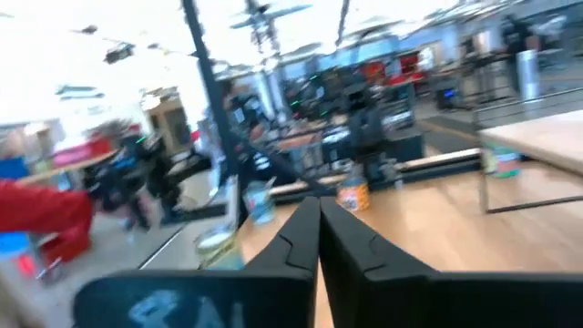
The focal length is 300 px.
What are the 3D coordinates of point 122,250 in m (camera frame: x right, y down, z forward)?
(-1.825, 0.955, 3.176)

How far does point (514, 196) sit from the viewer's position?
1.796ft

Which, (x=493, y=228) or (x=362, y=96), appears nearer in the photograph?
(x=493, y=228)

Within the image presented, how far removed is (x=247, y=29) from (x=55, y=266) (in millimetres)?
3488

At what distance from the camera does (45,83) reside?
132.74 inches

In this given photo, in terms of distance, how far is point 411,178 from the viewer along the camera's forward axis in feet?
2.459

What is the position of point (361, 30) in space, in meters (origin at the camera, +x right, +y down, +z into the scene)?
(0.948, -1.756, 3.891)

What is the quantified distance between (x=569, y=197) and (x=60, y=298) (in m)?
3.265

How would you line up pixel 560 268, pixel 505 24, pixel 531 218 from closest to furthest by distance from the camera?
pixel 560 268
pixel 531 218
pixel 505 24

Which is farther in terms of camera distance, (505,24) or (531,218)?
(505,24)

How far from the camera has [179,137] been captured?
4142 mm

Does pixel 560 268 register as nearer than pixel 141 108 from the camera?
Yes

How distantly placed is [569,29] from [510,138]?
184.40 inches

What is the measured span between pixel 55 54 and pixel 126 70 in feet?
2.436

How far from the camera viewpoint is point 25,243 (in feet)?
9.191

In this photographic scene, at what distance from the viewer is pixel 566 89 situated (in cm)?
336.7

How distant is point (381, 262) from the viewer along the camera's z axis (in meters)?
0.061

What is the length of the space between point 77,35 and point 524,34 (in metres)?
5.502

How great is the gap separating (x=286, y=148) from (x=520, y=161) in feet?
5.106

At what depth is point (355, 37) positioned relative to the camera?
3909 millimetres

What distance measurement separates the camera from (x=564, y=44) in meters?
3.577

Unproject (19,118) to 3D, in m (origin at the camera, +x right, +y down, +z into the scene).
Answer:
(-2.953, -0.475, 3.172)

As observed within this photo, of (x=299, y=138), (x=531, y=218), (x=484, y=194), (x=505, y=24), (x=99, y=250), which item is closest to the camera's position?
(x=531, y=218)
